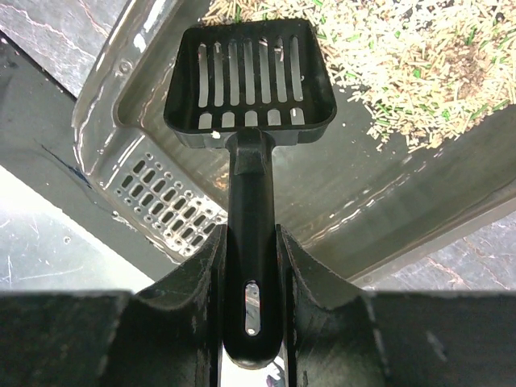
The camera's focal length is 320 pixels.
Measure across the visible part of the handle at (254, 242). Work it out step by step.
Actual span ~ 10.8 cm
Endpoints: (252, 368), (256, 129)
Apparent span = sqrt((256 - 252)**2 + (368 - 129)**2) = 239 px
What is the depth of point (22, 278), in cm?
39.6
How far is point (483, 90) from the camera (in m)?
0.241
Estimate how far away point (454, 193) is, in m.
0.244
